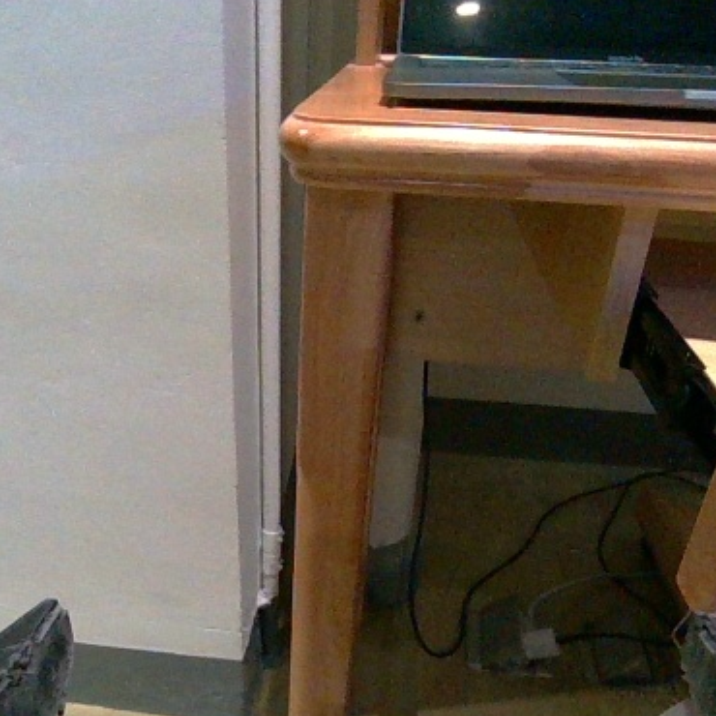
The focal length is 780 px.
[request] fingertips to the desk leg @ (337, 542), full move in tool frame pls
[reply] 0.3 inches right; 7.0 inches down; 10.8 inches forward
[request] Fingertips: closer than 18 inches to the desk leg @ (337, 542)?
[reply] yes
